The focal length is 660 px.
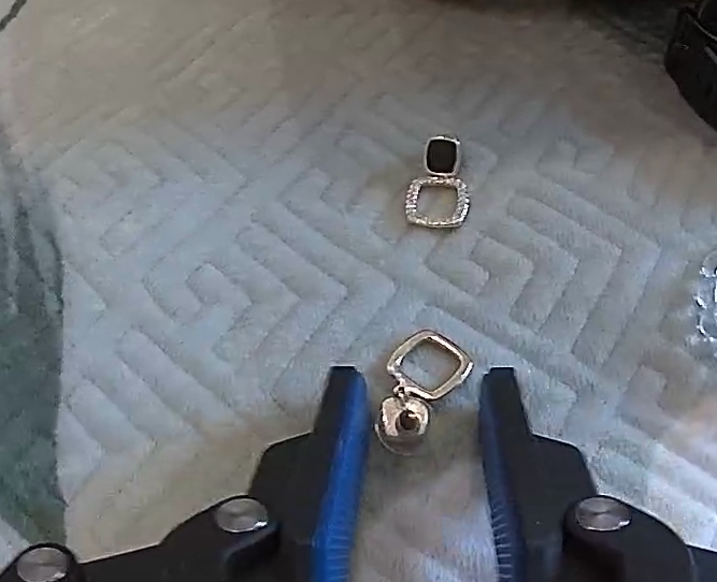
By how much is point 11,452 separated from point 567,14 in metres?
0.20

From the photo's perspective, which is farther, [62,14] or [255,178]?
[62,14]

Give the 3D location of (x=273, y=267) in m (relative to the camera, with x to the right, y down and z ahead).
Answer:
(-0.019, -0.005, 0.147)

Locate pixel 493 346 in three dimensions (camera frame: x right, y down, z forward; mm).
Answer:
(28, 12, 137)

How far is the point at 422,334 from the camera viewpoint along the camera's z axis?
138 mm

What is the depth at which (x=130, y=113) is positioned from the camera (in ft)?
0.56

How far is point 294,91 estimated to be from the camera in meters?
0.18

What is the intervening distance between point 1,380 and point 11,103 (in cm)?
9.1

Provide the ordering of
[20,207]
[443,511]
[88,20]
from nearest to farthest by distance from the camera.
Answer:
1. [443,511]
2. [20,207]
3. [88,20]

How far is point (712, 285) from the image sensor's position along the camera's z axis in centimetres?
14.4

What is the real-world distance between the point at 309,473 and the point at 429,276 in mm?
68

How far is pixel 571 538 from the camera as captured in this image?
0.07 meters

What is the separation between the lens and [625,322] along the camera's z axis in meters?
0.14

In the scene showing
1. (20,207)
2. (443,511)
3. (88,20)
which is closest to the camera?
(443,511)

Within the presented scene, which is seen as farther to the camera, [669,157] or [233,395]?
[669,157]

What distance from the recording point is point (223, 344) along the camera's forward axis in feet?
0.45

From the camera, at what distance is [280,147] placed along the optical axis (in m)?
0.17

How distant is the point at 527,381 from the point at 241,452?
59 millimetres

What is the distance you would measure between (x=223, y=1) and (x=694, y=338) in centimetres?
17.3

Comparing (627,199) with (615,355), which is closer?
(615,355)

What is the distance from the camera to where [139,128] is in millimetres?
169

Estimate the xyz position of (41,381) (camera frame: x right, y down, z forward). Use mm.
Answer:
(-68, 21, 130)

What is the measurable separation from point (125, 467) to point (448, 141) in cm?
10.6
